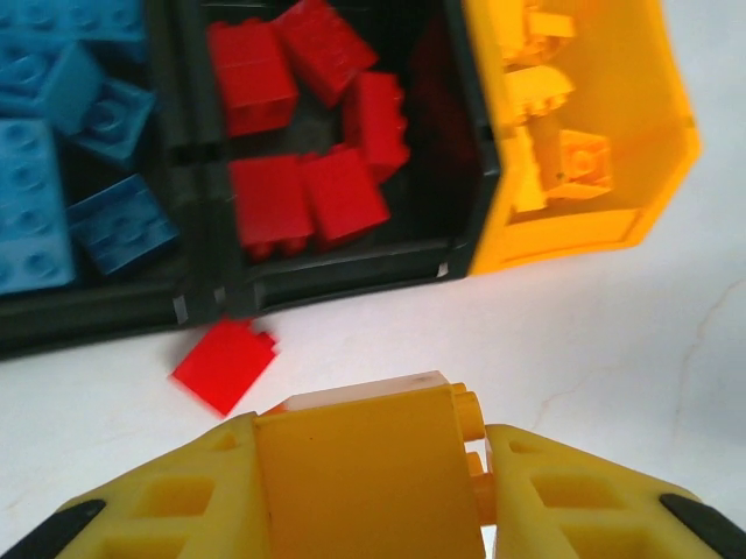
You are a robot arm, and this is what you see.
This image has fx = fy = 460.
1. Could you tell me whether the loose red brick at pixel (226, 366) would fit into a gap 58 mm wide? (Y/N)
Y
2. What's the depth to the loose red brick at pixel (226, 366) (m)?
0.21 m
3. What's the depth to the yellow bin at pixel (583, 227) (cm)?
25 cm
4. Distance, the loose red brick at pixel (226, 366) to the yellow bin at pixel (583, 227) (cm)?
20 cm
